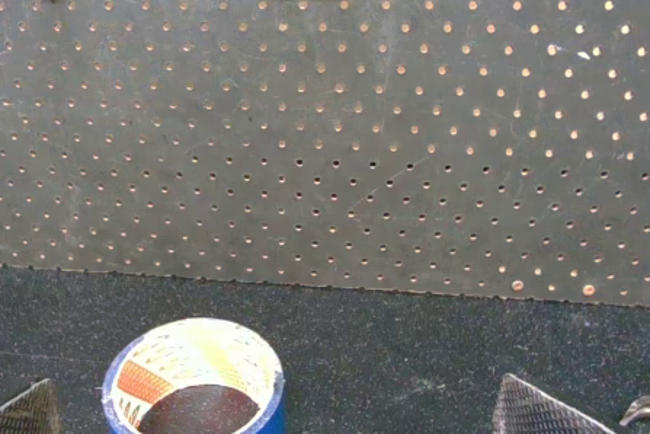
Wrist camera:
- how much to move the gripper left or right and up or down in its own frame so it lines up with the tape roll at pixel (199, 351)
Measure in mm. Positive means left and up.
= [48, -120]
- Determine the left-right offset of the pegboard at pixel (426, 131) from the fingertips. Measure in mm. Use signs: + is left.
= -95
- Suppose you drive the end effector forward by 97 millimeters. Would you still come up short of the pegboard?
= Yes.
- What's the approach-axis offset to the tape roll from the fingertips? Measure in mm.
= 143
